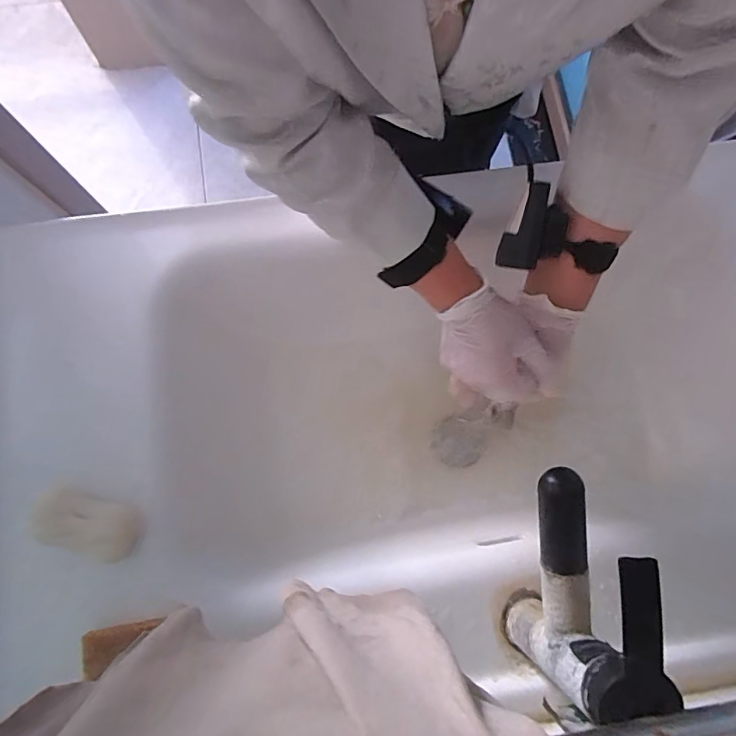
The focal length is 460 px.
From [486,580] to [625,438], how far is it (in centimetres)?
24.7

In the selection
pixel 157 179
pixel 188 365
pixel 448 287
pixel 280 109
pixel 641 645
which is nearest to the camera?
pixel 641 645

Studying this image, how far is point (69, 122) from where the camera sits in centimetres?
144.3

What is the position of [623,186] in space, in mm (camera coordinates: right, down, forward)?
(191, -136, 342)

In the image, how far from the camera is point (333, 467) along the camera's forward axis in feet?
1.787

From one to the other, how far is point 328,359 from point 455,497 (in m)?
0.226

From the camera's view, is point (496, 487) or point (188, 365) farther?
point (496, 487)

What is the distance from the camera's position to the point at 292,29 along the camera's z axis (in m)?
0.219

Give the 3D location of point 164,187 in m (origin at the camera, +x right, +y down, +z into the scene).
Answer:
(-0.606, -0.536, 1.362)

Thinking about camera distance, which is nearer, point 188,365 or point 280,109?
point 280,109

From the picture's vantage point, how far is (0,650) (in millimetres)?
379

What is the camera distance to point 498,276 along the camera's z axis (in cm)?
45.0

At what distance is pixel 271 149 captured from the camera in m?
0.298

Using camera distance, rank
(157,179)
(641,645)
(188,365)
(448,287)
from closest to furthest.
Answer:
(641,645) < (448,287) < (188,365) < (157,179)

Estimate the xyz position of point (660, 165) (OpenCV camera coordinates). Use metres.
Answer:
(0.210, -0.145, 0.328)

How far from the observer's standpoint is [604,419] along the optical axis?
0.538m

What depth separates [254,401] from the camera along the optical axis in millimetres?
522

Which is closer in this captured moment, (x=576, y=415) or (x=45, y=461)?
(x=45, y=461)

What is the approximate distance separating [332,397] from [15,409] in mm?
313

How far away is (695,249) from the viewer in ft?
1.755

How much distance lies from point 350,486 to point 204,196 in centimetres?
114.4

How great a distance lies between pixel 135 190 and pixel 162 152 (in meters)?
0.182

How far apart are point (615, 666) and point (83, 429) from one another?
17.69 inches
